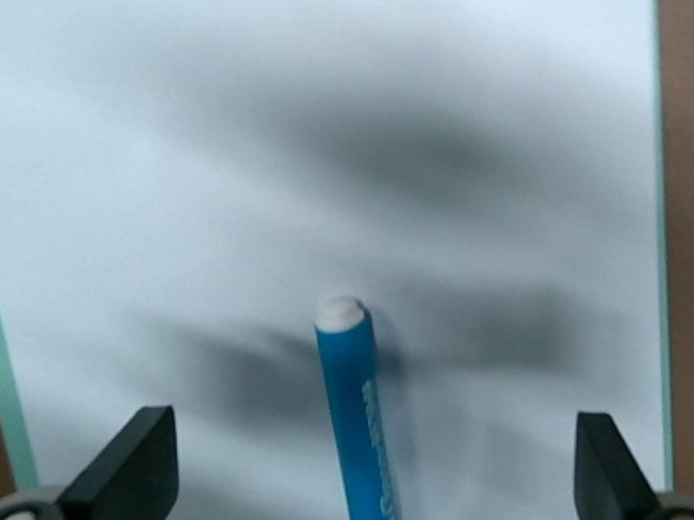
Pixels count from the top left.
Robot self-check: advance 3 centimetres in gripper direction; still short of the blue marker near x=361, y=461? yes
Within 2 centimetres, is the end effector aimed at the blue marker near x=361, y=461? no
